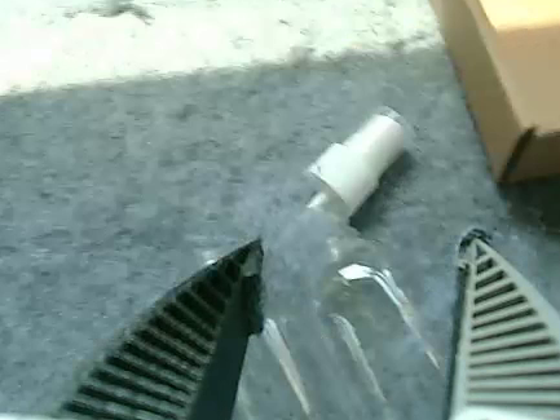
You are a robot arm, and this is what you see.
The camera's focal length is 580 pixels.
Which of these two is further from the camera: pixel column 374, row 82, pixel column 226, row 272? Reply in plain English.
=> pixel column 374, row 82
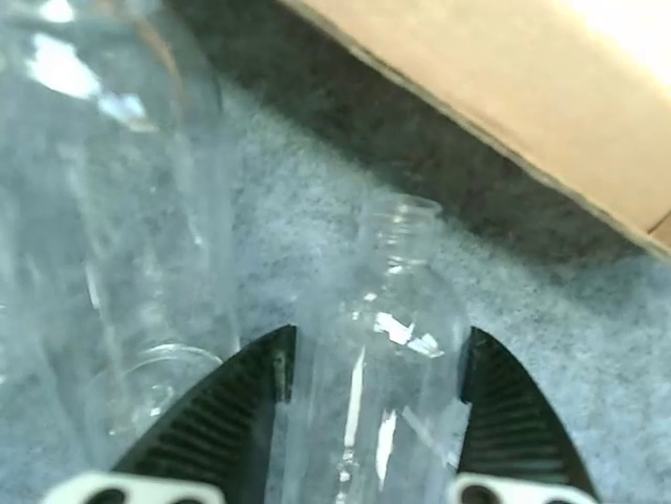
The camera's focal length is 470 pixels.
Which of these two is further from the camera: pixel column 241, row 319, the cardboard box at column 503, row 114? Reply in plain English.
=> pixel column 241, row 319
